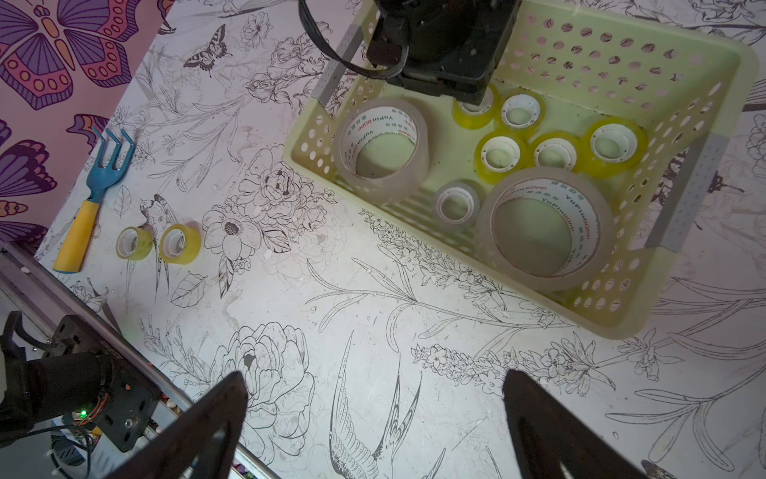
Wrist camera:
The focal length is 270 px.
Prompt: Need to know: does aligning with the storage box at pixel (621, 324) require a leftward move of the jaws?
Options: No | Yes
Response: No

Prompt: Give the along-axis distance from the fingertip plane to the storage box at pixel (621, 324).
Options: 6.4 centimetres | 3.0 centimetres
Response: 6.4 centimetres

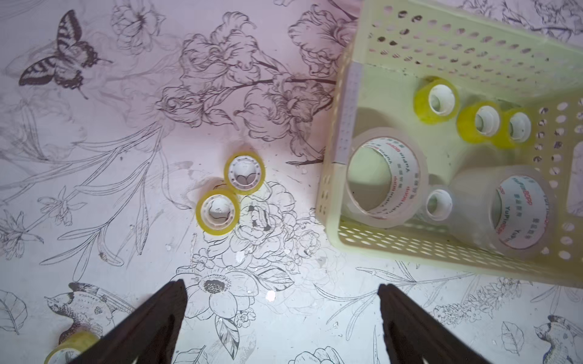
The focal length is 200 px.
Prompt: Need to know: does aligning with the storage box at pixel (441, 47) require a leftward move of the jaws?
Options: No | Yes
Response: No

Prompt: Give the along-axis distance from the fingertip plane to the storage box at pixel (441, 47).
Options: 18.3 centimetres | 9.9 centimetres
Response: 18.3 centimetres

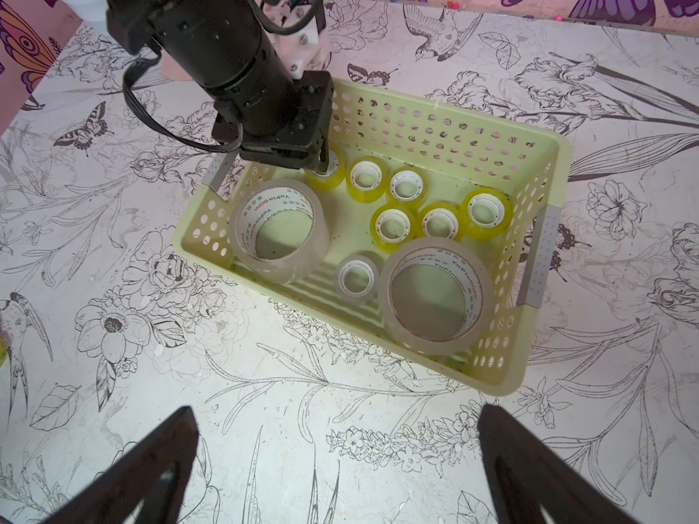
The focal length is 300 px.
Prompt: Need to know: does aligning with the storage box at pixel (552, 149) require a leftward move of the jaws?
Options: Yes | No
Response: No

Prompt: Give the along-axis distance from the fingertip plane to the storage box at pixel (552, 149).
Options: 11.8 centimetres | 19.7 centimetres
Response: 19.7 centimetres

